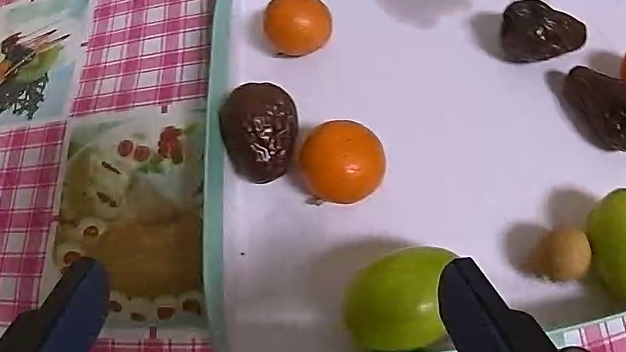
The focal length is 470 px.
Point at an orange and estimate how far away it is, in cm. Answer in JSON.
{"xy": [343, 154], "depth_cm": 18.8}
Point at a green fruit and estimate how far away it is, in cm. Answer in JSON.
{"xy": [390, 304], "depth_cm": 15.5}
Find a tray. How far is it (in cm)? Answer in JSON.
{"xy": [488, 160], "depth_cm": 20.6}
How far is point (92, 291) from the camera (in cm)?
9.6
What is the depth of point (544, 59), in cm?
21.7
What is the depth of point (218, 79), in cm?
22.4
